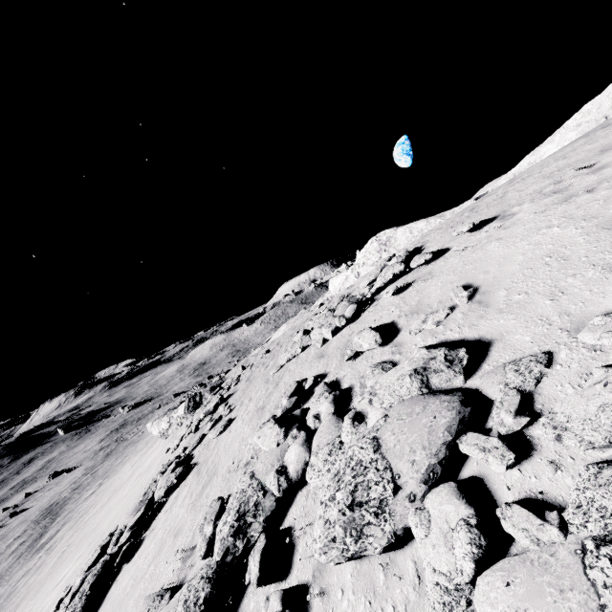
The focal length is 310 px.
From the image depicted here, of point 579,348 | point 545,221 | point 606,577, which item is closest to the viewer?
point 606,577

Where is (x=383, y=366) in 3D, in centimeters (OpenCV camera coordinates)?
(175, 137, 689)

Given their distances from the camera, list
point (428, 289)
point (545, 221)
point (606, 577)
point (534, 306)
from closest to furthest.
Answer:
point (606, 577) → point (534, 306) → point (545, 221) → point (428, 289)

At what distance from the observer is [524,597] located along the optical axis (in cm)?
264

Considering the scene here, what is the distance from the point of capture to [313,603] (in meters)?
4.27

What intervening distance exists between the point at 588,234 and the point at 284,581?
7735 millimetres

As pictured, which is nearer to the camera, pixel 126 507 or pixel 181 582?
pixel 181 582

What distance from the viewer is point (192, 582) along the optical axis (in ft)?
19.2

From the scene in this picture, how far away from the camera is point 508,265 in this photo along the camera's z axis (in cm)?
637

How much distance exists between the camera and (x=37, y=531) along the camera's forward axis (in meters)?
32.7

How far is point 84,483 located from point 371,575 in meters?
52.0

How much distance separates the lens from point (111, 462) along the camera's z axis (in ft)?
145

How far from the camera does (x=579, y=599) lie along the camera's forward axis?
2.42 m

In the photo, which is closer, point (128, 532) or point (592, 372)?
point (592, 372)

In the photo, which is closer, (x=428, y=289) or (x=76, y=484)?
(x=428, y=289)

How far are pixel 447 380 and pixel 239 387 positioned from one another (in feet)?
50.3

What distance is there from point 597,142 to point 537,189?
1962 millimetres

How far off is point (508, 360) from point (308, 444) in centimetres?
415

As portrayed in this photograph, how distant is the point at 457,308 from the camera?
6586 mm

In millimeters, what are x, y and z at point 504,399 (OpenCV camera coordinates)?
(2670, 1254, 4117)

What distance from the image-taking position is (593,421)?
3055 millimetres

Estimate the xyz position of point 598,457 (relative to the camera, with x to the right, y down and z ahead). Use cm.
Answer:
(297, 154, 311)

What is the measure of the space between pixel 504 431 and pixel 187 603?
6202 mm
